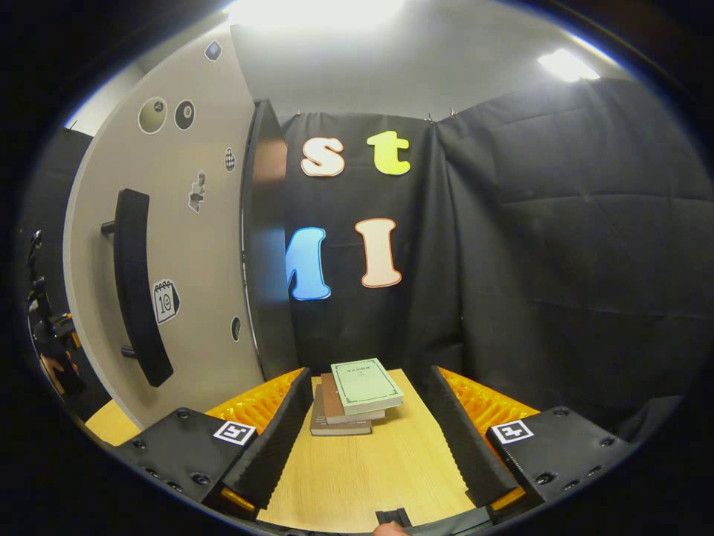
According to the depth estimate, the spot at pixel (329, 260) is 835 mm from the camera.
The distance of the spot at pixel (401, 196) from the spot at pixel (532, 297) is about 628 mm.
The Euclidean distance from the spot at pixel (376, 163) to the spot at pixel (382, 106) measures 412 mm.
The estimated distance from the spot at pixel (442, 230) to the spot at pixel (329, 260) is 442 mm.
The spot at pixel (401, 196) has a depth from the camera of 879 mm.
